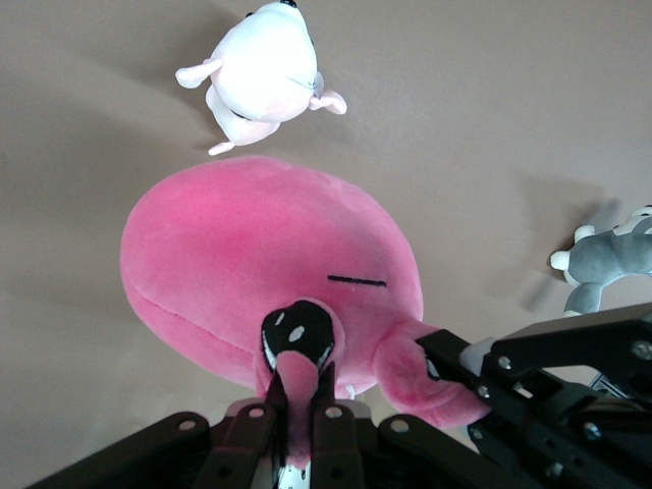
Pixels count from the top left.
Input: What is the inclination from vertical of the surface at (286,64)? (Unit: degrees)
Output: 76
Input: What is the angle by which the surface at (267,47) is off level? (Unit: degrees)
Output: 14
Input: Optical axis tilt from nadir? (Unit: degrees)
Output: 29
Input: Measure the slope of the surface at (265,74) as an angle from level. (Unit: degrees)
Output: 10
